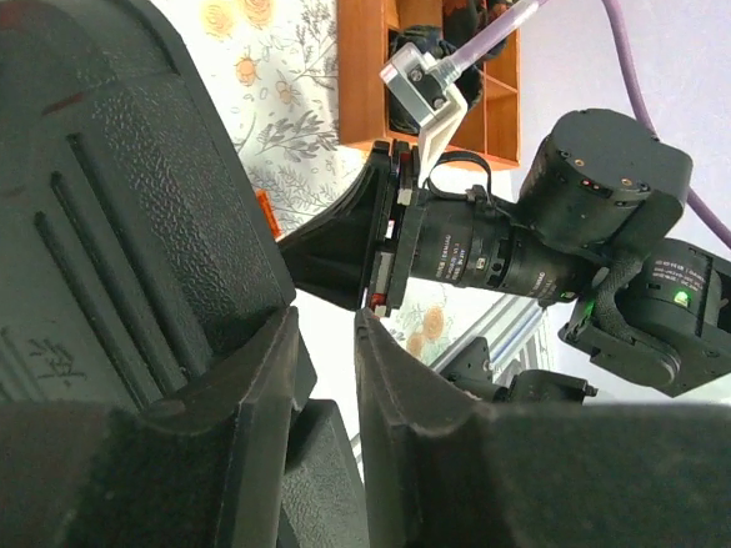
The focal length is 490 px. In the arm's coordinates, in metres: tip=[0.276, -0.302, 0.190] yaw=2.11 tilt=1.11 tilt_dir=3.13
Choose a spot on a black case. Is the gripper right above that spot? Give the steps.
Black case: at (108, 261)
Where the gripper would land: (93, 284)
Offset right in the picture ≈ -0.057 m (measured in the arm's xy plane; from this camera angle, the point appears right of the landing spot)
Offset up in the picture ≈ 0.017 m
Picture right, in the arm's axes = (cos(yaw), sin(yaw)) = (cos(2.11), sin(2.11)) = (-0.513, 0.858)
Picture up, in the arm's axes = (-sin(yaw), cos(yaw)) = (-0.858, -0.513)
Move = offset right × picture right + offset up × picture up = -0.057 × (-0.513, 0.858) + 0.017 × (-0.858, -0.513) = (0.015, -0.058) m
Goal = tip + move = (0.276, -0.302) + (0.015, -0.058) = (0.291, -0.360) m
Distance to move = √(0.015² + (-0.058)²) = 0.060 m
Lined up (within 0.02 m)? 0.060 ≥ 0.02, so no
